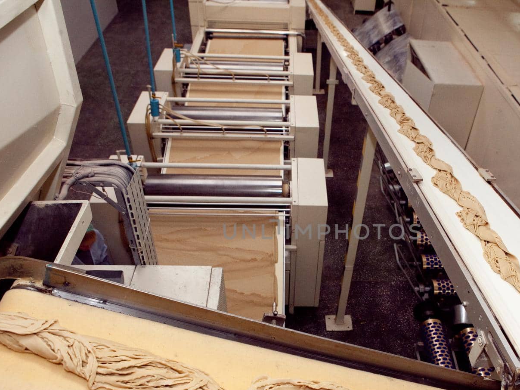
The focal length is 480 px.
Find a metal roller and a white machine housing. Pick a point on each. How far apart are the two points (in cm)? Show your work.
Metal roller: at (215, 185), depth ~ 401.4 cm
White machine housing: at (295, 118), depth ~ 473.3 cm
Gap across the image ~ 96.7 cm
Depth gap = 473.3 - 401.4 = 71.9 cm
Distance = sqrt(gap across the image**2 + depth gap**2) = sqrt(96.7**2 + 71.9**2) = 120.5 cm
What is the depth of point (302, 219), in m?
4.07
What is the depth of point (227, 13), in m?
6.86
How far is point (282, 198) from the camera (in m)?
4.06
